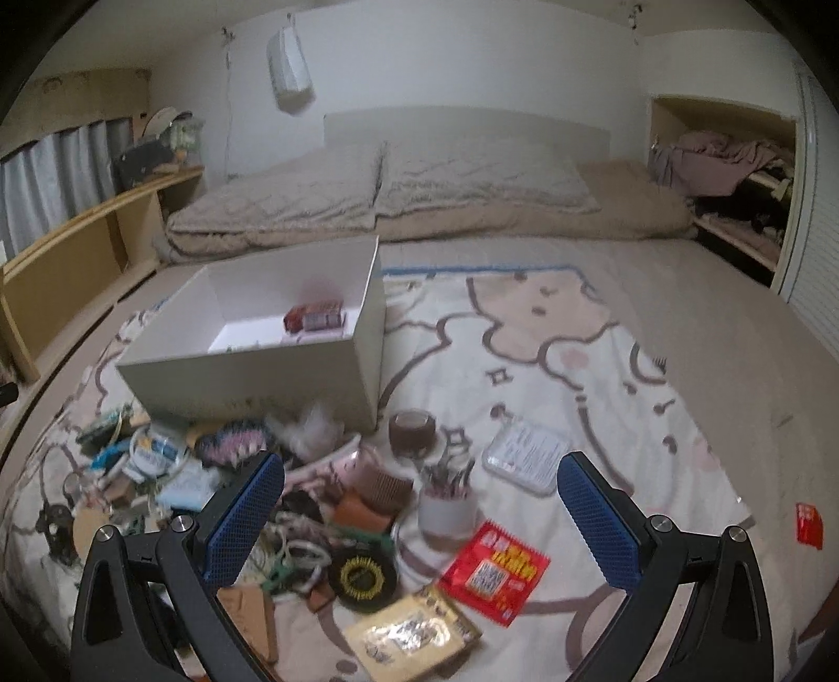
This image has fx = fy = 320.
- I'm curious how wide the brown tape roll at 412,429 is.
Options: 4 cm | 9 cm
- 4 cm
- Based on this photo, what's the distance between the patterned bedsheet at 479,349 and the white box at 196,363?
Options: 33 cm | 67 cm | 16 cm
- 33 cm
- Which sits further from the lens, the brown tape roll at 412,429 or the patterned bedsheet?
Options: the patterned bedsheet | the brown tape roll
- the patterned bedsheet
